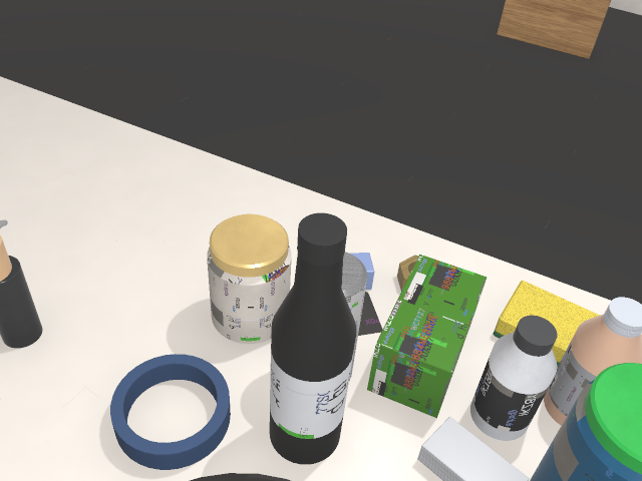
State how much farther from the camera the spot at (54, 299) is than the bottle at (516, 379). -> 137 millimeters.
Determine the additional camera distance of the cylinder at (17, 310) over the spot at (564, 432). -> 117 millimeters.
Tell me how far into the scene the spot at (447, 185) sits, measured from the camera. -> 1839 millimeters.
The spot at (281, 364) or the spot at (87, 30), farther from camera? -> The spot at (87, 30).
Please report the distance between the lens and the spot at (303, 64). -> 2301 millimeters.
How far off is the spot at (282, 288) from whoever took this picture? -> 584 millimeters.
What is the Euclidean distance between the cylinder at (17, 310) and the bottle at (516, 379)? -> 421 millimeters.
